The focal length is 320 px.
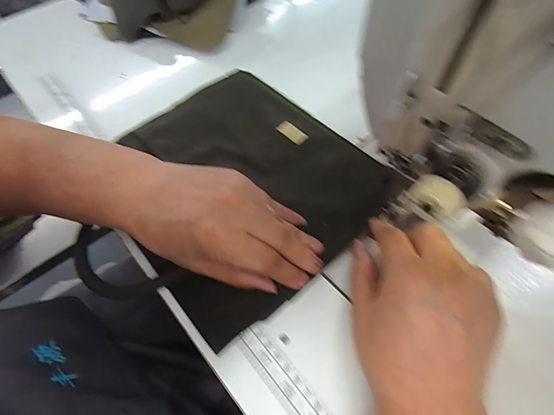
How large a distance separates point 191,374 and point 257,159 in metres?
0.227

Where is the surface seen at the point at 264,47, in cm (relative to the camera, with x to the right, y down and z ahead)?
(-1.8, -22.6, 44.5)

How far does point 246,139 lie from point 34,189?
0.598 ft

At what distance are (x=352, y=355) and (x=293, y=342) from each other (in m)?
0.043

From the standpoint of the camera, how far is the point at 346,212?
0.928 feet

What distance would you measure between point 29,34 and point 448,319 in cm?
63.3

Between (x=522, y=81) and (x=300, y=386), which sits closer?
(x=522, y=81)

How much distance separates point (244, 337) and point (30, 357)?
0.452 feet

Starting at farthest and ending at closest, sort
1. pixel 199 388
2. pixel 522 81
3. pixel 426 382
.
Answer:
1. pixel 199 388
2. pixel 426 382
3. pixel 522 81

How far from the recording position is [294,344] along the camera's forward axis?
228 mm

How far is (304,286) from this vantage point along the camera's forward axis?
0.810ft

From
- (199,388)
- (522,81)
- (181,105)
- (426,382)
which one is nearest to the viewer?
(522,81)

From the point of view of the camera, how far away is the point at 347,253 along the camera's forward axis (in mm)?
262

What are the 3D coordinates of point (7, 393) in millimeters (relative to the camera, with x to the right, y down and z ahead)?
(-152, 104, 178)

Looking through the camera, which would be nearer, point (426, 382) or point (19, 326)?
point (426, 382)

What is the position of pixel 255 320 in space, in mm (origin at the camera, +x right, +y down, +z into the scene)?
(-16, 85, 236)

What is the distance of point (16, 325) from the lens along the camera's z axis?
21.3cm

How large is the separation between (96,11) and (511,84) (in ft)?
1.747

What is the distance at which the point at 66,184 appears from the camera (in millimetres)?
212

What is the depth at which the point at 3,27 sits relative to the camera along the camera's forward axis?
0.475m

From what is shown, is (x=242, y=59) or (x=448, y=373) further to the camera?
(x=242, y=59)

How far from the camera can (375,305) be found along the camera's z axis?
199mm

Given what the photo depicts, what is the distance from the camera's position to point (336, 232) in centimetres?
27.2
